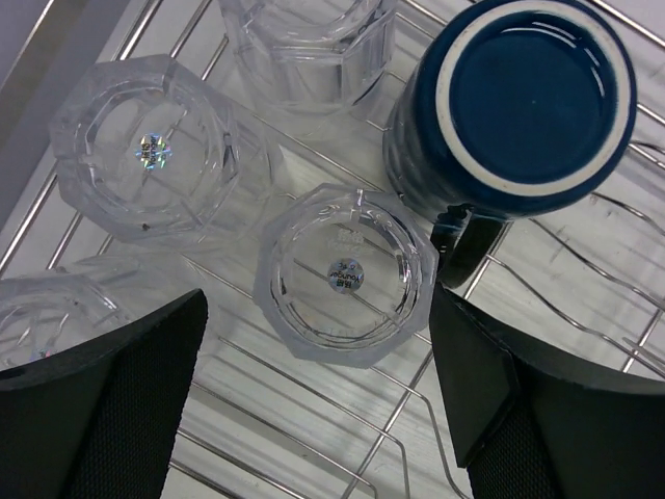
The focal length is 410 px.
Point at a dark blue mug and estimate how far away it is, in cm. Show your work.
Pixel: (530, 94)
Endpoints: (441, 34), (563, 206)
Size in the image = √((563 − 441)² + (206 − 34)²) = 211 px
True size ≈ 7.6 cm
Distance = focal length × true size / size in the image = 410 × 7.6 / 211 = 14.8 cm
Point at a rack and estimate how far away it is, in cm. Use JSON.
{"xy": [280, 431], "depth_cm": 25.8}
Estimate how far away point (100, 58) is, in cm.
25.1
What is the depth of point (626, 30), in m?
0.26
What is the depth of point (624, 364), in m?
0.27
